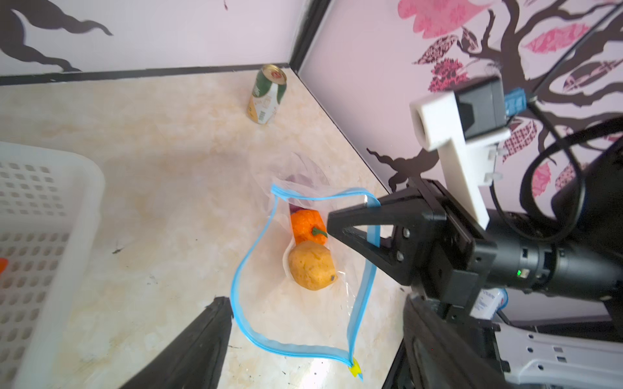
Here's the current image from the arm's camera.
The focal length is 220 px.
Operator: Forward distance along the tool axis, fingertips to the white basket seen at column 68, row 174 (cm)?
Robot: 15.5
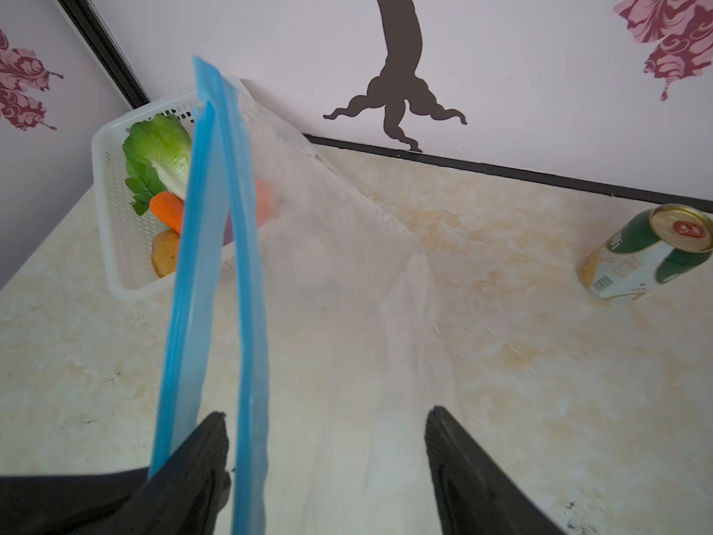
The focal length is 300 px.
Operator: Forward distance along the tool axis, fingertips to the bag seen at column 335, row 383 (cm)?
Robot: 20.3
